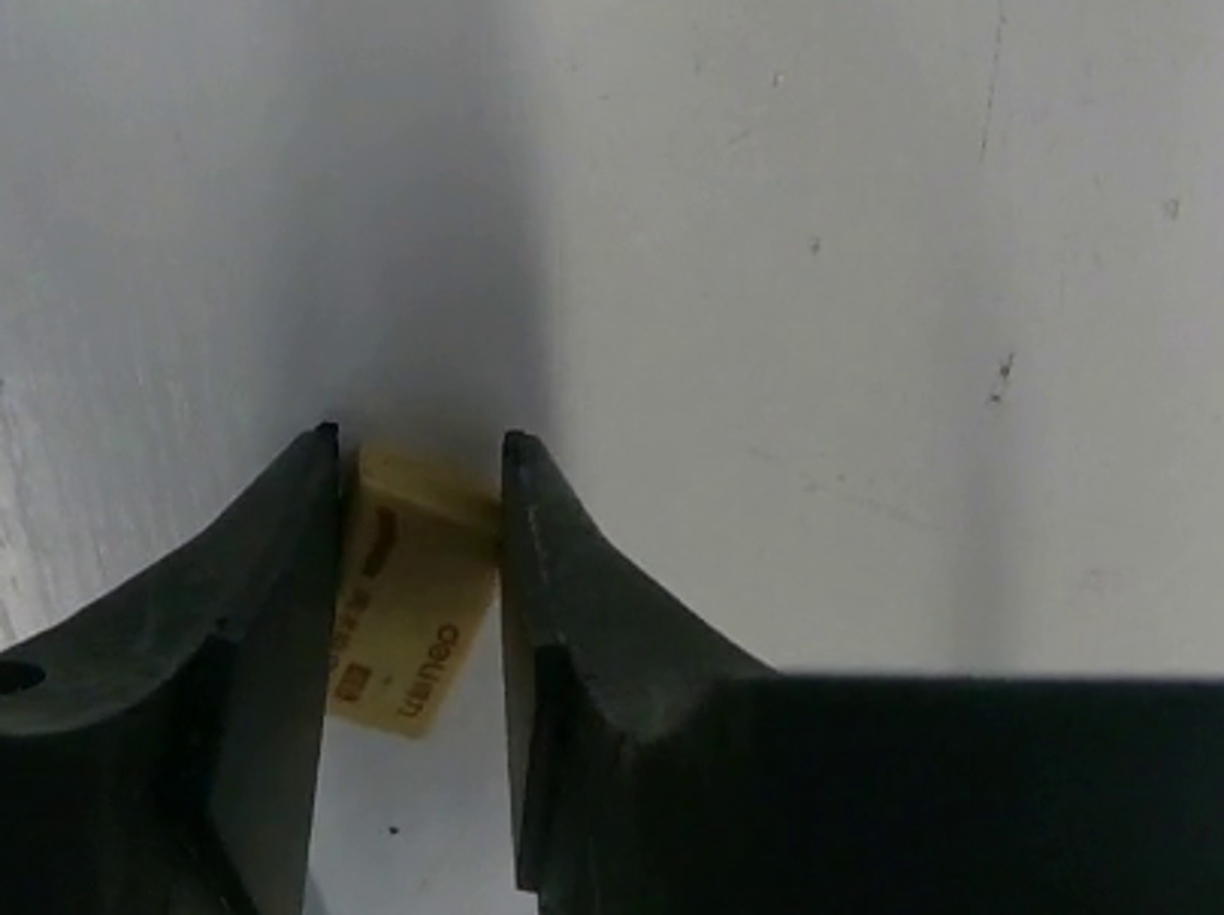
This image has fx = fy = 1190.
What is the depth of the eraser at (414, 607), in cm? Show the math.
Actual span ≈ 3.6 cm
Opposite edges: (400, 734), (432, 455)
Span in the image = √((432 - 400)² + (734 - 455)²) = 281 px
Depth = focal length × actual span / span in the image = 1190 × 3.6 / 281 = 15.2 cm
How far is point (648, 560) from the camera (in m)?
0.159
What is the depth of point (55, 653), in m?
0.080
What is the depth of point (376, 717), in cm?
14.8
